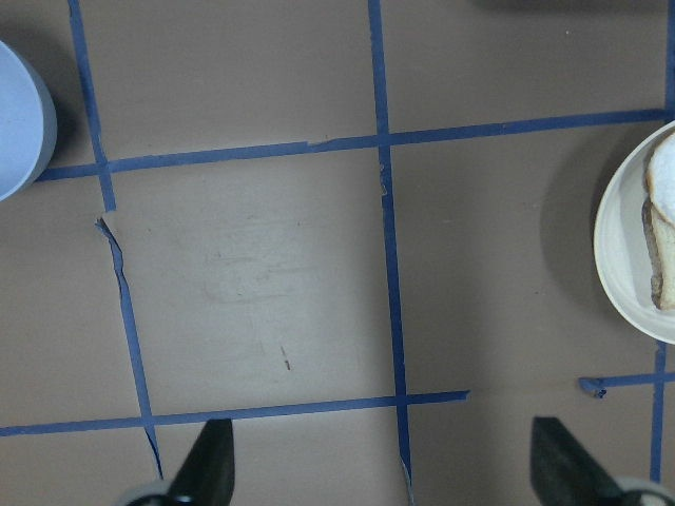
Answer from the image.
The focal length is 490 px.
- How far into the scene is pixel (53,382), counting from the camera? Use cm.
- 46.4 centimeters from the camera.
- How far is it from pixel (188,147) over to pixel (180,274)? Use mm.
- roughly 113 millimeters
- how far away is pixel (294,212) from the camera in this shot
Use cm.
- Roughly 42.6 centimeters.
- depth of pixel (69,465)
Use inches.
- The depth is 19.0 inches.
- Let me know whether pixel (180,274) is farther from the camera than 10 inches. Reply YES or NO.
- YES
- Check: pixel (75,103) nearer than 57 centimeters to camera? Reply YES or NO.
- YES
